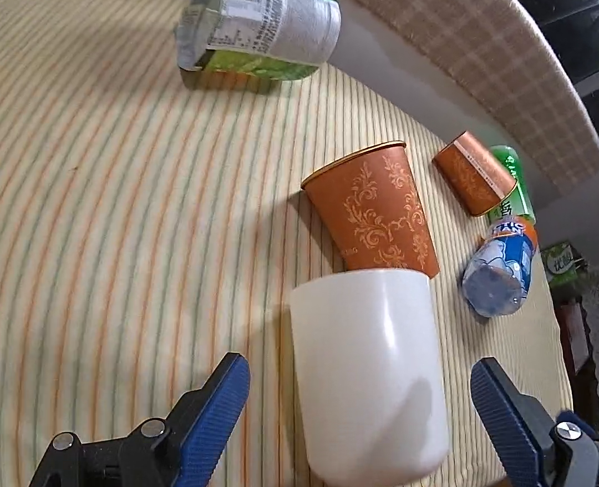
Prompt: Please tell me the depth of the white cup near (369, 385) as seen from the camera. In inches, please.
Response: 5

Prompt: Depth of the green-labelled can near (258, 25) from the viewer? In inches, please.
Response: 7

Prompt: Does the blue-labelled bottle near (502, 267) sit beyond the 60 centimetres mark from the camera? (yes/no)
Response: No.

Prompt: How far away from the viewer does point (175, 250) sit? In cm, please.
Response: 17

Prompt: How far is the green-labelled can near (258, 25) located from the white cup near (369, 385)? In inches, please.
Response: 8

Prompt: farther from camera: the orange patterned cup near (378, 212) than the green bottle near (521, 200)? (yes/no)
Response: No.

